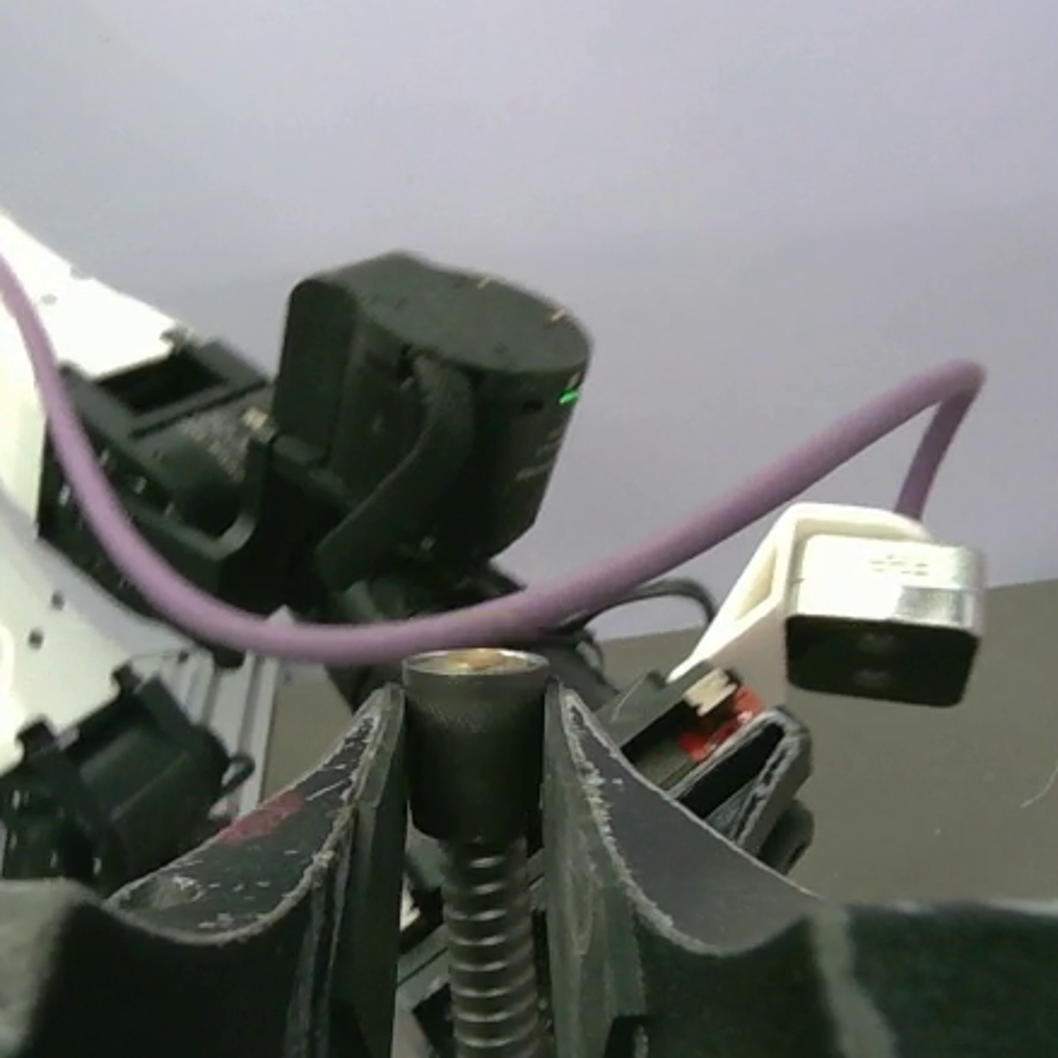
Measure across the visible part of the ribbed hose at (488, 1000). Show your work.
Real size ~ 1.3 cm
Edges: (451, 1004), (537, 997)
Apparent size = sqrt((537 - 451)**2 + (1004 - 997)**2) = 86 px
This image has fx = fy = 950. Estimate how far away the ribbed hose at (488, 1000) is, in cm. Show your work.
Depth = focal length * real size / apparent size = 950 * 1.3 / 86 = 14.4 cm
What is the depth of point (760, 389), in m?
0.692
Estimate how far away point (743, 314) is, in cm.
66.6
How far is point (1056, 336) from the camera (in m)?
0.704
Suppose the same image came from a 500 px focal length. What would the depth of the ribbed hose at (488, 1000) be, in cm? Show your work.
Depth = focal length * real size / apparent size = 500 * 1.3 / 86 = 7.6 cm
